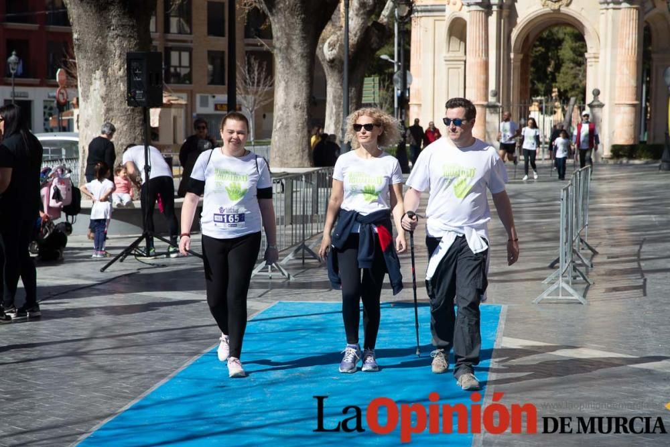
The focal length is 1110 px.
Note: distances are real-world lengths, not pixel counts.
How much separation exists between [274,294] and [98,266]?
122 inches

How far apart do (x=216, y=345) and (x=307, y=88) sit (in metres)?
18.9

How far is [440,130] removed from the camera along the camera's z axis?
49.8m

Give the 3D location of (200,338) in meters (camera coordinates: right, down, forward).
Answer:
(-1.10, 0.95, 9.15)

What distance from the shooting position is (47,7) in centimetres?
7075

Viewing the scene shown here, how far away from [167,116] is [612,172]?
17.9 metres

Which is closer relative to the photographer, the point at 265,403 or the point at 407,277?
the point at 265,403

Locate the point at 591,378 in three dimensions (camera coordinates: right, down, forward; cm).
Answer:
(174, 105, 754)

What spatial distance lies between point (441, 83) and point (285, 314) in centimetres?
4047

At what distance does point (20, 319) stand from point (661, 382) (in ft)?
18.5

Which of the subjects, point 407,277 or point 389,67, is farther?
point 389,67

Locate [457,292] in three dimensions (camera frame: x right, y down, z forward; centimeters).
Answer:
(82, 46, 739)

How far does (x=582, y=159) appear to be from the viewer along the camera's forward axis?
33844 millimetres

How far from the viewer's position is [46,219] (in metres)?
14.1

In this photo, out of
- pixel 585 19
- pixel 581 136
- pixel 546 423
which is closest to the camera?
pixel 546 423

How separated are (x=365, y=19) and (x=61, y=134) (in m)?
9.61

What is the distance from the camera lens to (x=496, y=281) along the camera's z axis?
490 inches

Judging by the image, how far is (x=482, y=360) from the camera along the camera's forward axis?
26.9 feet

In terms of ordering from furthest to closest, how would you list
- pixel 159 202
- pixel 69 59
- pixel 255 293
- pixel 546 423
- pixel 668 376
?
pixel 69 59 > pixel 159 202 > pixel 255 293 > pixel 668 376 > pixel 546 423

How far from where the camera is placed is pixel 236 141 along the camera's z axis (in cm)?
768

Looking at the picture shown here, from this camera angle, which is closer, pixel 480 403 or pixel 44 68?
pixel 480 403

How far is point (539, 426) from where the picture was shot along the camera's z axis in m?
6.32

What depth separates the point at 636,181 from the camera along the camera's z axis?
31.2m
